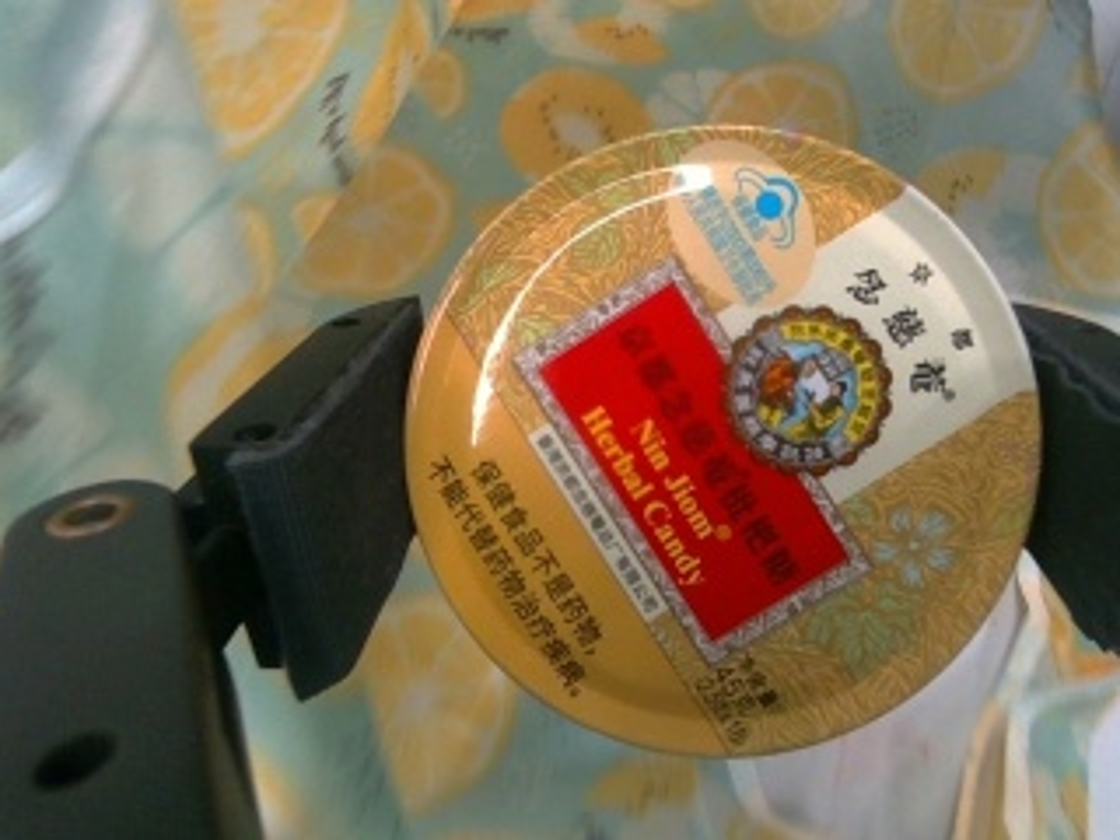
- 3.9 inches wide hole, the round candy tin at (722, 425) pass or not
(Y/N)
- Y
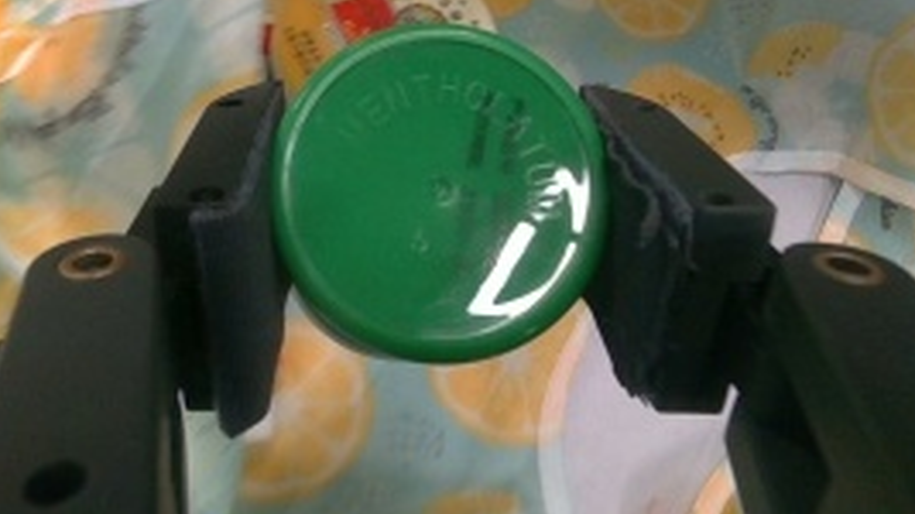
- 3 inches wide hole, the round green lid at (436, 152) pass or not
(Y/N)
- Y
